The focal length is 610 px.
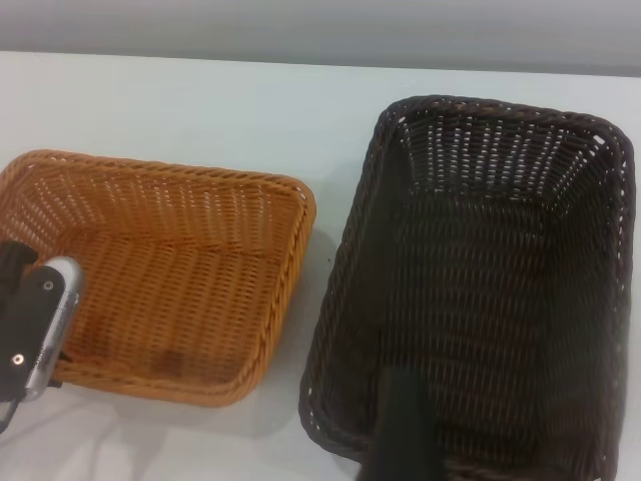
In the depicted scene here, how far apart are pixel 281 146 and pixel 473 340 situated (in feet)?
0.960

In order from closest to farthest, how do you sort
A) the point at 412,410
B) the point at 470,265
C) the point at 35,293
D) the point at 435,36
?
the point at 412,410 → the point at 35,293 → the point at 470,265 → the point at 435,36

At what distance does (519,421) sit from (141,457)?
0.974ft

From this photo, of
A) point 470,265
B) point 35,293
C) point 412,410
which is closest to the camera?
point 412,410

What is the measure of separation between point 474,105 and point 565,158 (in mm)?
89

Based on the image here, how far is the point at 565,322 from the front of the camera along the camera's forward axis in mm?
469

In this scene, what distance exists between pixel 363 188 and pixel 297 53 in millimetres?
374

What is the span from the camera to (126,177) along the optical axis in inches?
21.15

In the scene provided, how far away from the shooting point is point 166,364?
531 mm

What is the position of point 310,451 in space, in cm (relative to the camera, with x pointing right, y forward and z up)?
(-0.3, 48.0, -16.2)

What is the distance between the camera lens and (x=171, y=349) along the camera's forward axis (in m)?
0.538

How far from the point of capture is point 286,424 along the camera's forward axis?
0.494m

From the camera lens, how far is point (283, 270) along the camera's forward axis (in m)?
0.460

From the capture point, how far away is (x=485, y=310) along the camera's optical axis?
50.7cm

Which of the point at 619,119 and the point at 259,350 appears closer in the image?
the point at 259,350

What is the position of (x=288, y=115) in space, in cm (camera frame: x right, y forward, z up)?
(-2.9, 67.6, 14.4)

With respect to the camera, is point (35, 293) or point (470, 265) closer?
point (35, 293)

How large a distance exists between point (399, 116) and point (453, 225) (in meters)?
0.113

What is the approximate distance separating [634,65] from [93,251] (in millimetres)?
629

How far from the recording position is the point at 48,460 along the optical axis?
0.505 m

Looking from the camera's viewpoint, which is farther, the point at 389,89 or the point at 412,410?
the point at 389,89

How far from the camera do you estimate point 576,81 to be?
2.117ft

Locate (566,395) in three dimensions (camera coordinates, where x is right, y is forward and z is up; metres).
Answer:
(0.174, 0.427, -0.104)
